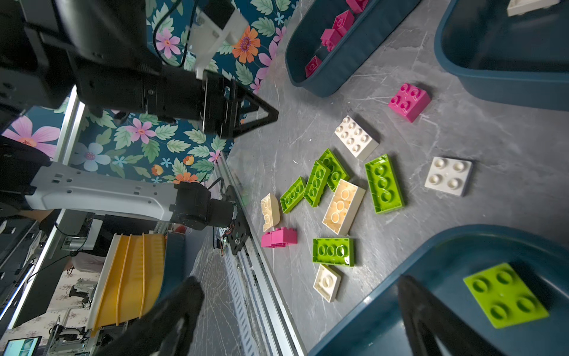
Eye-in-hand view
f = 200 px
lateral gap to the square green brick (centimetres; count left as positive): -15
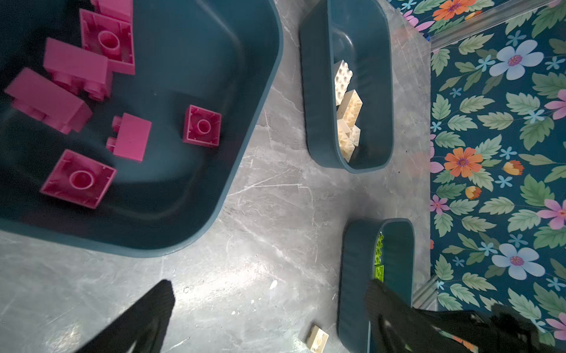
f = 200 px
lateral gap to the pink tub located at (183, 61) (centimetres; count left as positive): 9
